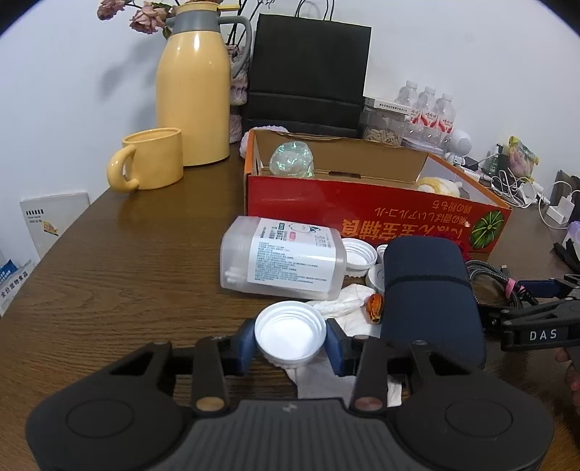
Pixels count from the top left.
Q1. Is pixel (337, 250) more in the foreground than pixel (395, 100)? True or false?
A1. true

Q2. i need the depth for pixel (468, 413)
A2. 0.047m

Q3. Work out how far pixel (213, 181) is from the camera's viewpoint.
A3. 0.374m

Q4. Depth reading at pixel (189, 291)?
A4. 0.197m

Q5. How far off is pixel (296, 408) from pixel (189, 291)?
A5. 0.161m

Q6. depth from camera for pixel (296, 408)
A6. 0.058m

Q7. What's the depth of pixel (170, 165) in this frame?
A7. 0.343m

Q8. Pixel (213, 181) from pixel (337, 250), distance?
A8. 0.269m

